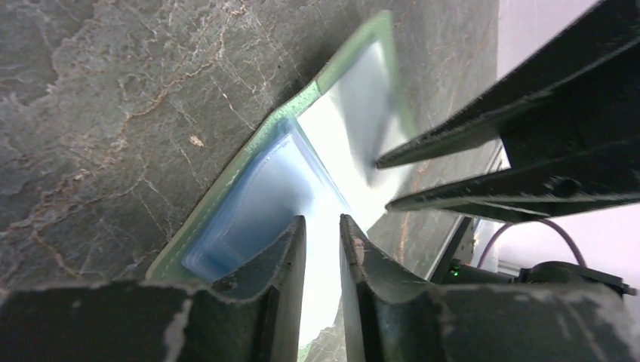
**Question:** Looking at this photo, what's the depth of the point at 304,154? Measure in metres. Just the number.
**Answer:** 0.156

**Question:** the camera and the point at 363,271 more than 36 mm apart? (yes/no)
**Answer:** yes

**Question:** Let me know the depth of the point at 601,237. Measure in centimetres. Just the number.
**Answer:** 53.6

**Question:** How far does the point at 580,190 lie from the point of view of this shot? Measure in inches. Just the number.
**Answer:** 4.8

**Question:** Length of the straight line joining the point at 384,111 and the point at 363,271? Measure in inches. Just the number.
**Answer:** 5.9

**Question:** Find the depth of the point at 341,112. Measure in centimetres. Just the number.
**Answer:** 17.5

